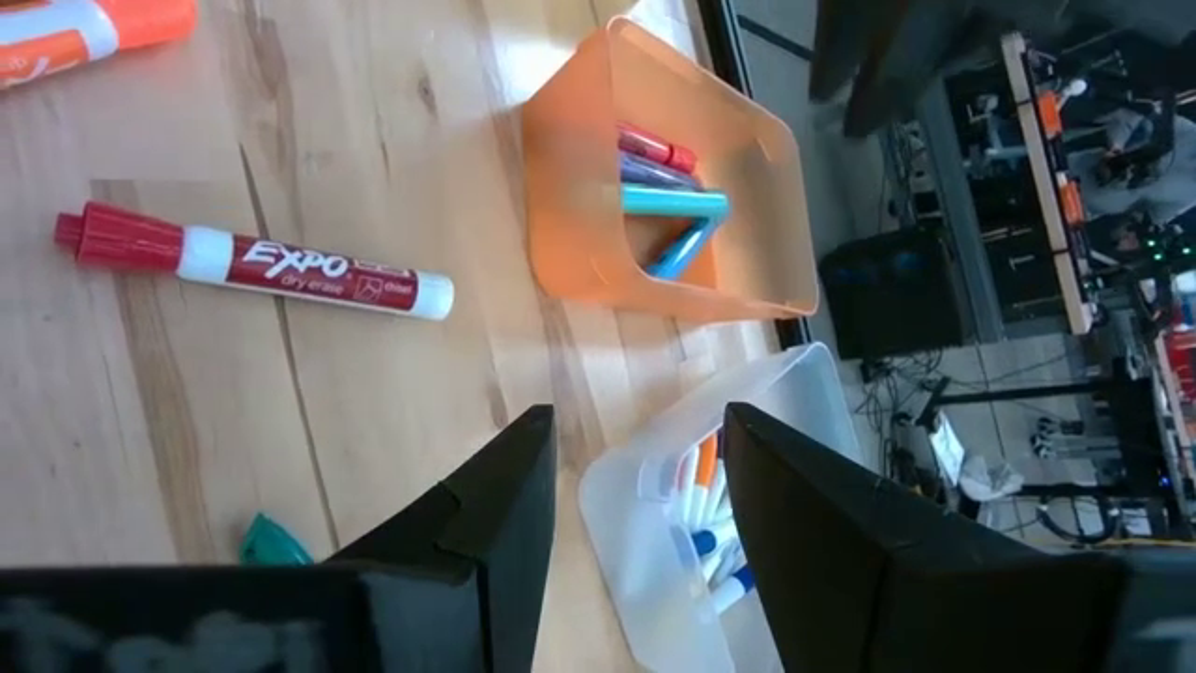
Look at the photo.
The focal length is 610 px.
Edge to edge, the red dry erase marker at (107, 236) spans 0.6 inches.
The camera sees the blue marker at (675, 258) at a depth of 14.2 inches.
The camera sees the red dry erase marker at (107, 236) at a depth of 6.5 inches.
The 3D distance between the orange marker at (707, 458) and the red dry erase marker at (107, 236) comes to 11.7 inches.
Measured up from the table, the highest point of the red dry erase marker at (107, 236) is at 0.7 inches.
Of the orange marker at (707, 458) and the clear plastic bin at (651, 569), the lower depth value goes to the clear plastic bin.
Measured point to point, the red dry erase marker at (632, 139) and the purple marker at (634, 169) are 0.7 inches apart.
